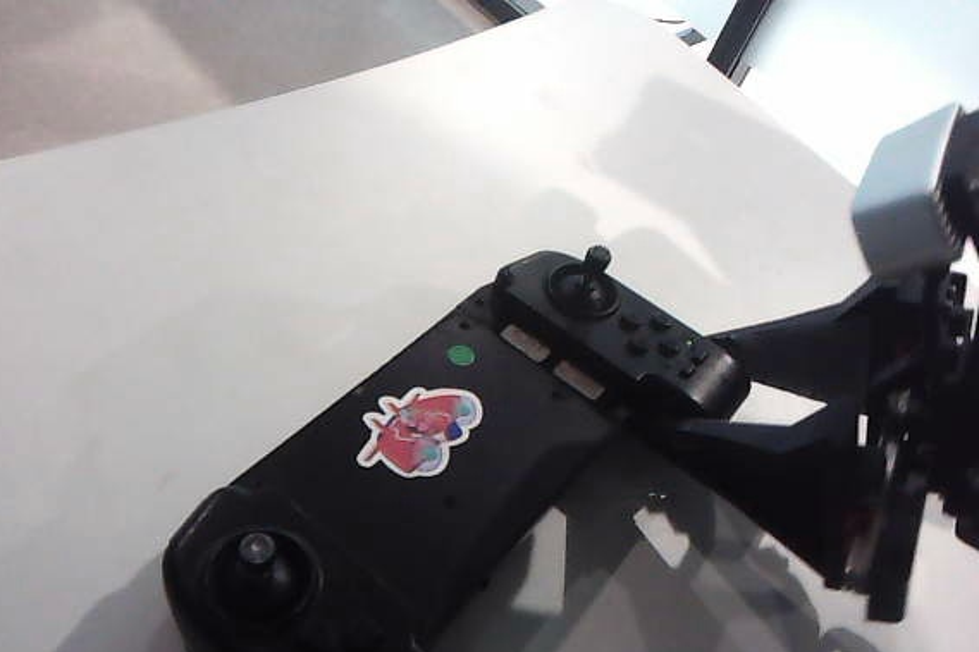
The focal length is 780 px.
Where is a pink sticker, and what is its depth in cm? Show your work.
Pixel: (420, 432)
Edges: (369, 432), (470, 432)
Size in the image = 470 - 369 = 101 px
Physical size ~ 3.6 cm
Depth = focal length * physical size / size in the image = 780 * 3.6 / 101 = 27.8 cm
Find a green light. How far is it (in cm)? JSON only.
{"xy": [461, 360], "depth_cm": 29.4}
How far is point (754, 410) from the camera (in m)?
0.353
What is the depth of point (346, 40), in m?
1.638
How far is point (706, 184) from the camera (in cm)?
44.0
